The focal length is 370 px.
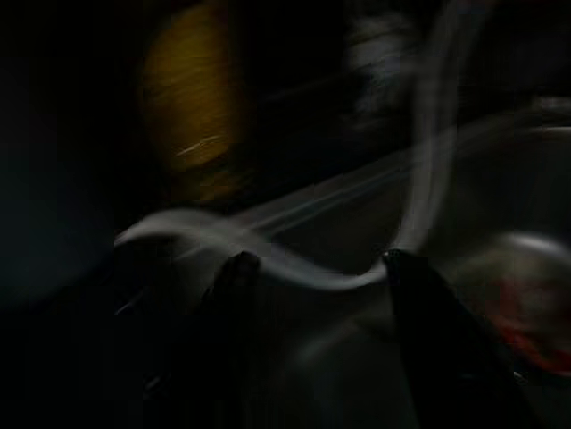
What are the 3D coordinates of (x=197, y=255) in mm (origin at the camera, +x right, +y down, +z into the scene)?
(-81, 38, 324)

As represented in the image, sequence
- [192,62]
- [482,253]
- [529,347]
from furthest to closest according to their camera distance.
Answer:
1. [482,253]
2. [529,347]
3. [192,62]

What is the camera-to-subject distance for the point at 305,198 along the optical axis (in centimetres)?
37.0

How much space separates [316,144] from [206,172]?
13.0 cm

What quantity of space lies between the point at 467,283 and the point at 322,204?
0.259 meters

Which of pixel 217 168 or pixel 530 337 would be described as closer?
pixel 217 168

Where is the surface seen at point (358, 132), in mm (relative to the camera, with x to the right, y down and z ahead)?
(81, -92, 418)

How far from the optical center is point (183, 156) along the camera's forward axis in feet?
1.123

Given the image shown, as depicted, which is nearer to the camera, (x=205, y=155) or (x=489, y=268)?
(x=205, y=155)

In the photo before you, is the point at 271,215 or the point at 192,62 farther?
the point at 271,215

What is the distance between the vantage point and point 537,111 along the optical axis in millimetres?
454

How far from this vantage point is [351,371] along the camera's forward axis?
16.66 inches

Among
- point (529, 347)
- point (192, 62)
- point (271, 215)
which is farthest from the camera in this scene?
point (529, 347)

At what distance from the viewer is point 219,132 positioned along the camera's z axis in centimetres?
34.2

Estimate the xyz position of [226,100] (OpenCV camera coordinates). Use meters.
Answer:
(-0.057, -0.102, 0.331)

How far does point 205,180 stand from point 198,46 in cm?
11.8

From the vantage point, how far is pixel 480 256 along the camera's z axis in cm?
51.0

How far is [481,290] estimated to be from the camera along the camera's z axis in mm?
482

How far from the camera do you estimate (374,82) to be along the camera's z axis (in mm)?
388

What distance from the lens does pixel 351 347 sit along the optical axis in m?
0.440

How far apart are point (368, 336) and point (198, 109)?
1.080 ft

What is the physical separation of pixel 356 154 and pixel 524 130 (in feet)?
0.759

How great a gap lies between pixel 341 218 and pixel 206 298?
0.306 m
